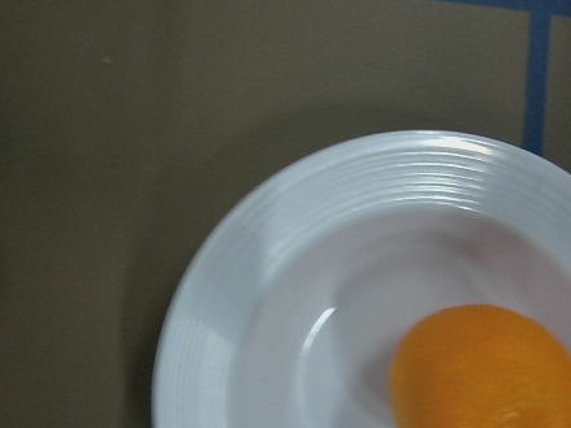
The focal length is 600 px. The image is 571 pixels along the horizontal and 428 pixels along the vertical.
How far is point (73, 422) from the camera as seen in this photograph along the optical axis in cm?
25.4

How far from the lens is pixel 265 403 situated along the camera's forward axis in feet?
0.810

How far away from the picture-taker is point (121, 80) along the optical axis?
258mm

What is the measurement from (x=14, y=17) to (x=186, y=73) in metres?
0.075

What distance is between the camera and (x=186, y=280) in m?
0.226

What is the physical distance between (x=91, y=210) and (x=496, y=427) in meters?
0.181

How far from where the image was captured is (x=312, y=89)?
27.0 centimetres

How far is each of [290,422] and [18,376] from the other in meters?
0.118

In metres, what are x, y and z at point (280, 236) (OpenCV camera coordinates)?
(-0.002, 0.009, 0.235)

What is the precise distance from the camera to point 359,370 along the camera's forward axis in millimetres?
264

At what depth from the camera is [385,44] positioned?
27.4 cm

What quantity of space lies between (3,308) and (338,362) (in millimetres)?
146

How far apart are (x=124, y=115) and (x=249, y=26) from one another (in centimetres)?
6.7

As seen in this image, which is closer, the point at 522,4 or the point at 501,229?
the point at 501,229

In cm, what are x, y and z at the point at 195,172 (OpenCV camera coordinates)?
(-3.9, -1.8, 26.2)

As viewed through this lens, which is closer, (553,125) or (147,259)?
(147,259)

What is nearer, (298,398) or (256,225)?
(256,225)

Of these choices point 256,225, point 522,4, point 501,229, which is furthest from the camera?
point 522,4

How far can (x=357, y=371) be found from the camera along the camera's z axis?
0.264m

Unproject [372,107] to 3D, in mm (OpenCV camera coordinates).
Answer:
(39, -48, 274)

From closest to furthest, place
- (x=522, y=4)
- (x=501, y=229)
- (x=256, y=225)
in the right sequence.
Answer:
(x=256, y=225), (x=501, y=229), (x=522, y=4)

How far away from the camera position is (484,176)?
0.805 ft

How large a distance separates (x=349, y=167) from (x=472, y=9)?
10.4 centimetres
